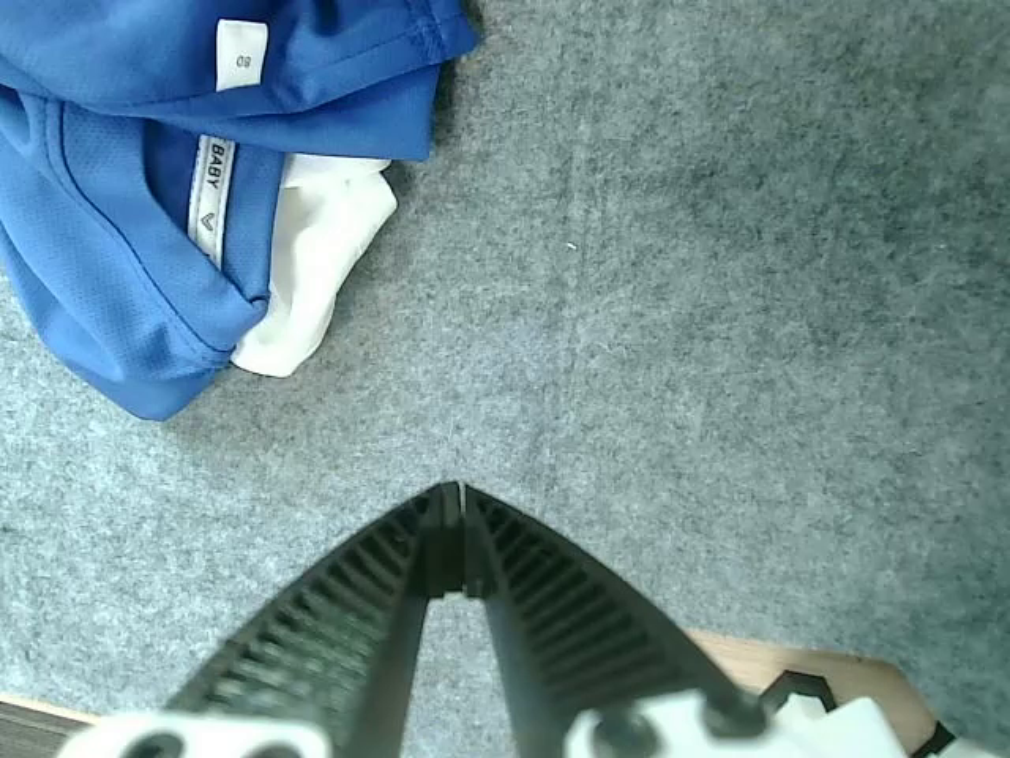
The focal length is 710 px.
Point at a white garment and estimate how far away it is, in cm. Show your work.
Pixel: (335, 201)
Opposite edges: (287, 375), (348, 158)
Apparent size = √((348 - 287)² + (375 - 158)²) = 225 px
True size ≈ 7.5 cm
Distance from the camera = focal length × true size / apparent size = 710 × 7.5 / 225 = 23.7 cm
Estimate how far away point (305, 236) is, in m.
0.229
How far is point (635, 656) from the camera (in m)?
0.089
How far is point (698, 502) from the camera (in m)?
0.243
